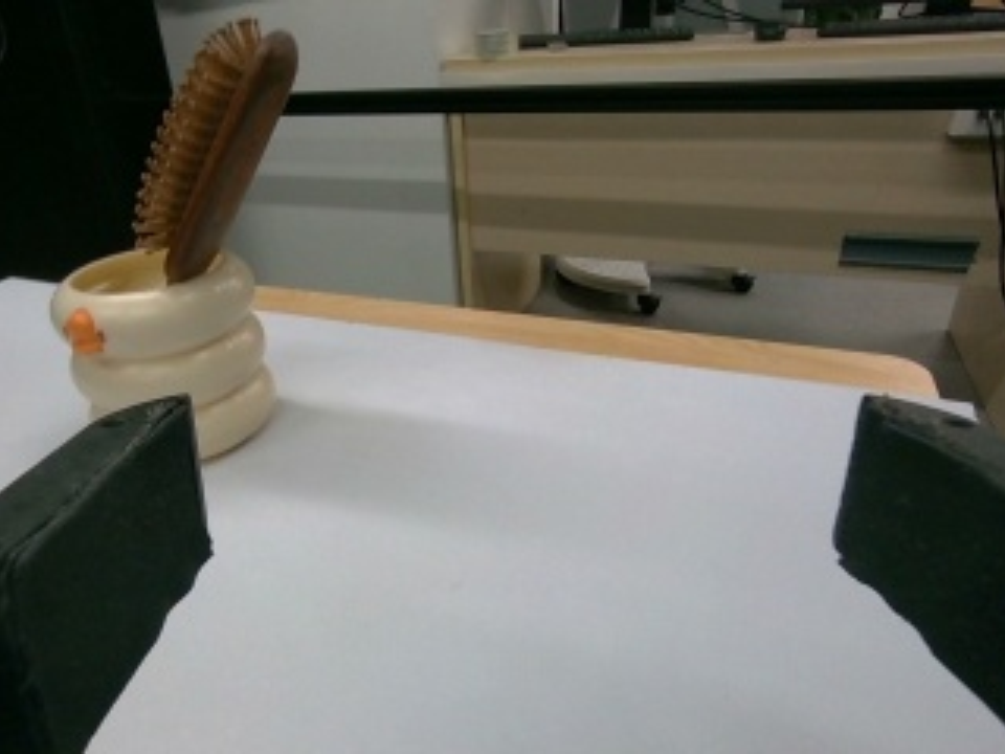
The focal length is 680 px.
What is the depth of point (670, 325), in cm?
192.1
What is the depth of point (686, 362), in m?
0.482
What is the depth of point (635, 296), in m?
2.007
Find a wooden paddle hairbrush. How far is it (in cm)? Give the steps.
Position in the image: (230, 102)
Endpoints: (162, 128), (253, 169)
Size in the image = √((253 - 162)² + (169 - 128)²) = 100 px
Real size ≈ 4.5 cm
Depth = focal length · real size / size in the image = 680 · 4.5 / 100 = 30.6 cm
